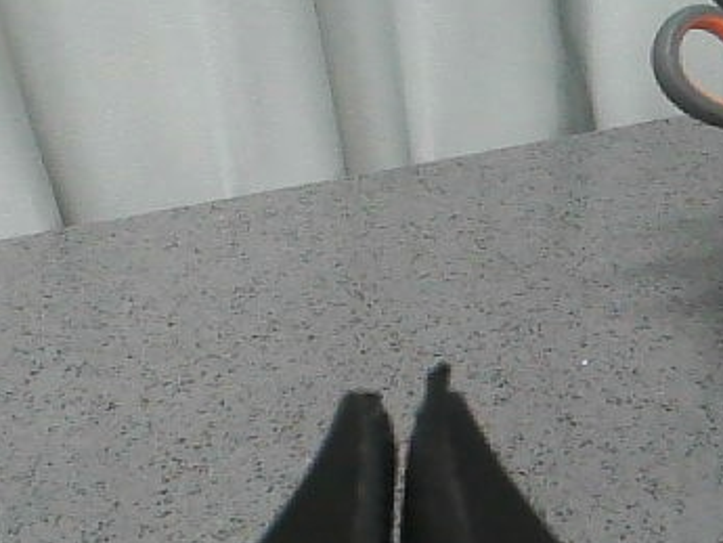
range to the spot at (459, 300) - 481 mm
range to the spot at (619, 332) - 450 mm
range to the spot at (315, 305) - 490 mm
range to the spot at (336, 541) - 83 mm
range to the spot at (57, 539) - 388 mm
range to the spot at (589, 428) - 404 mm
